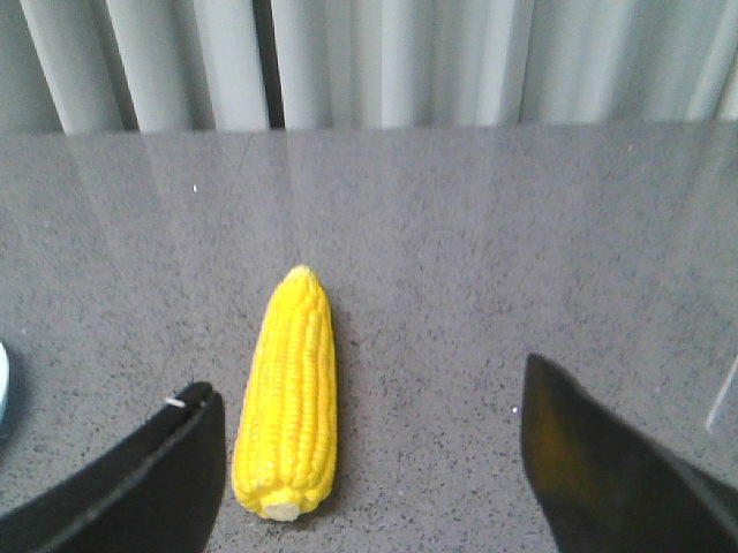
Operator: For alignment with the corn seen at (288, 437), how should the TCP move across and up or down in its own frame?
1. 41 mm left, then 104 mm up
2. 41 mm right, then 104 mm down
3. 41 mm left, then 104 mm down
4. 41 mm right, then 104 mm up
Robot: 3. 41 mm left, then 104 mm down
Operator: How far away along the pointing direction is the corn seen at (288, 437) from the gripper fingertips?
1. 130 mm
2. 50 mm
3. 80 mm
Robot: 1. 130 mm
